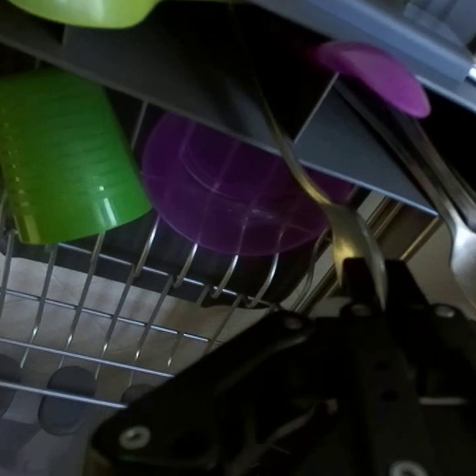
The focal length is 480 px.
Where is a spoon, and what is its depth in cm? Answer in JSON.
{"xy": [354, 241], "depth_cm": 16.8}
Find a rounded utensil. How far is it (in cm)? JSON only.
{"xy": [379, 77], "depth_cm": 14.4}
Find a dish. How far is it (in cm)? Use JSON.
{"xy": [227, 198], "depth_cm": 34.5}
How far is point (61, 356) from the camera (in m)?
0.428
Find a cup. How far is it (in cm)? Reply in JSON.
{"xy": [63, 156], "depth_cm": 25.0}
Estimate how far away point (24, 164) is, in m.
0.250
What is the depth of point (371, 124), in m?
0.241
